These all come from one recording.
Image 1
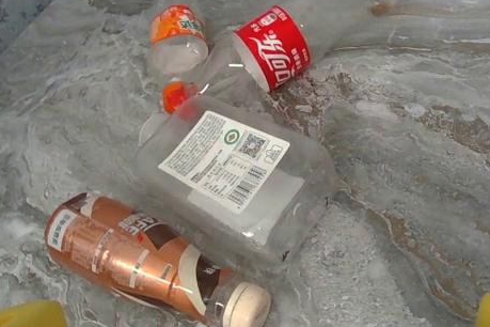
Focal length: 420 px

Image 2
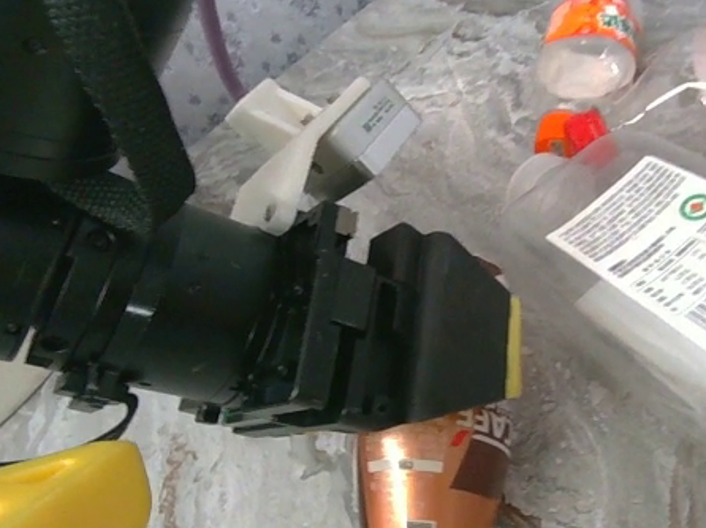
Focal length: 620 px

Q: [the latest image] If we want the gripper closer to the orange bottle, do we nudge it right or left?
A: right
